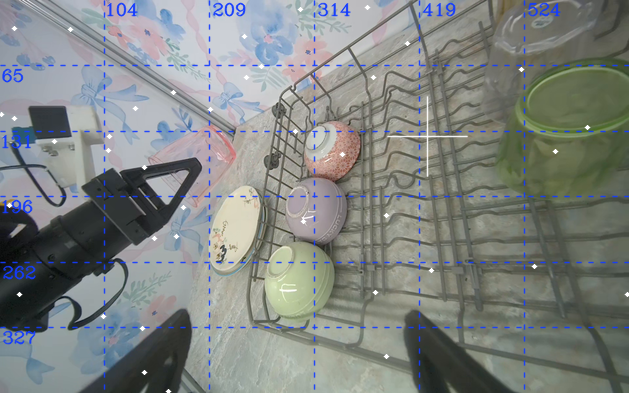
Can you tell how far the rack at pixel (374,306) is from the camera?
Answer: 302 millimeters.
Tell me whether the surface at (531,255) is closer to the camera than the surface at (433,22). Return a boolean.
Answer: True
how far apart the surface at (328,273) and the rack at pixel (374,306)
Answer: 74 millimeters.
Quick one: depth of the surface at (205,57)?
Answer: 608 millimeters.
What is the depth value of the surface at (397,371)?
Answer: 261 millimeters.
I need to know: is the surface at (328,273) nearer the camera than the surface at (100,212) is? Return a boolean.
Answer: False
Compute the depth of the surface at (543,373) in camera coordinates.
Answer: 191 millimeters.
